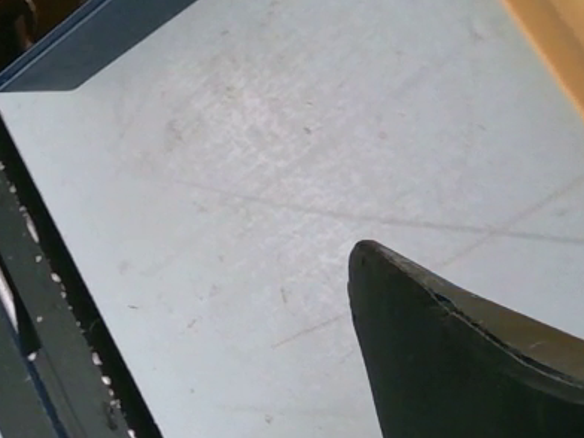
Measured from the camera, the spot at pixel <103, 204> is 34.4 centimetres away.
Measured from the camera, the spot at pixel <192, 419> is 33.9 centimetres away.
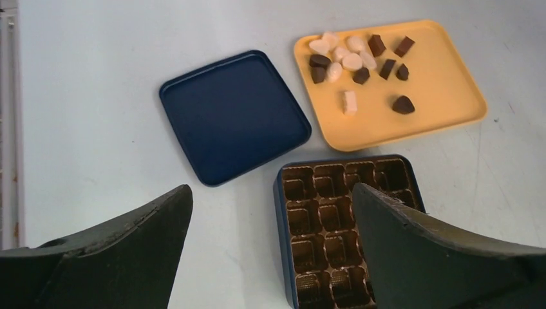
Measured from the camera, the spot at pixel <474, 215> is 42.1 centimetres away.
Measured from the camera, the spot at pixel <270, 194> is 39.7 centimetres away.
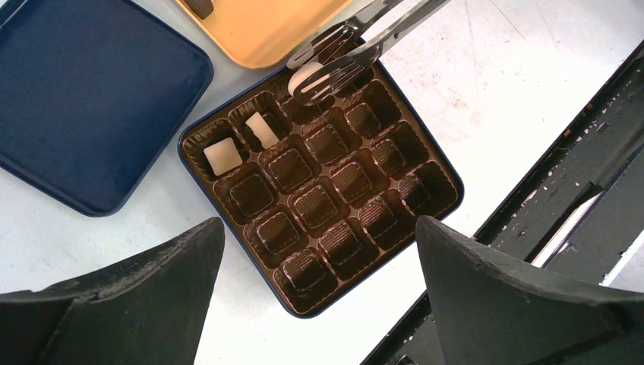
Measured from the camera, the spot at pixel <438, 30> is 35.2 centimetres away.
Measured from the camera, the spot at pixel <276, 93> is 28.3 centimetres away.
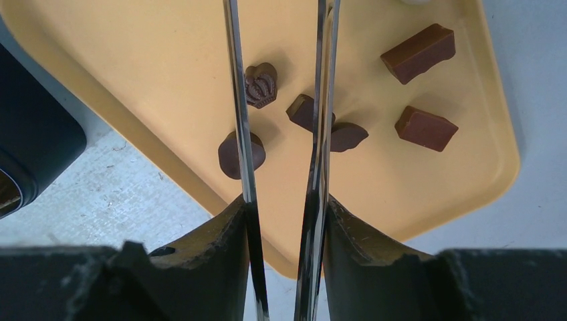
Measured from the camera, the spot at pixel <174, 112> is 19.4 centimetres away.
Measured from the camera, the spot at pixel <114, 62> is 17.4 centimetres away.
